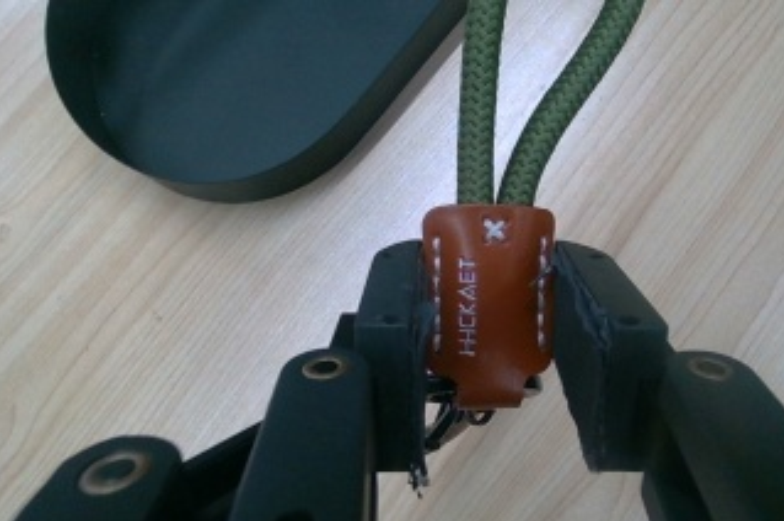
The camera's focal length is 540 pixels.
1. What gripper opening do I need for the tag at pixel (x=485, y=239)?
2.1 cm
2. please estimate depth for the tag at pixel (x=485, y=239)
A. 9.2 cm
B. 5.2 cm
A
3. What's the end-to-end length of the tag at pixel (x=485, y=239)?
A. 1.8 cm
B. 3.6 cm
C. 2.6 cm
B
